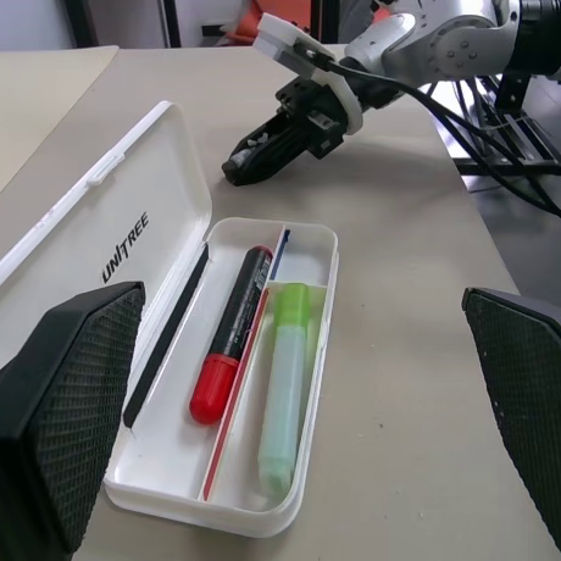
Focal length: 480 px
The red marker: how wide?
1.6 centimetres

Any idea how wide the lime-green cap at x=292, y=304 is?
1.9 centimetres

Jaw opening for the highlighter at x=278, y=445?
1.5 centimetres

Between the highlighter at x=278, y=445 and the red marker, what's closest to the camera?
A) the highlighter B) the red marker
A

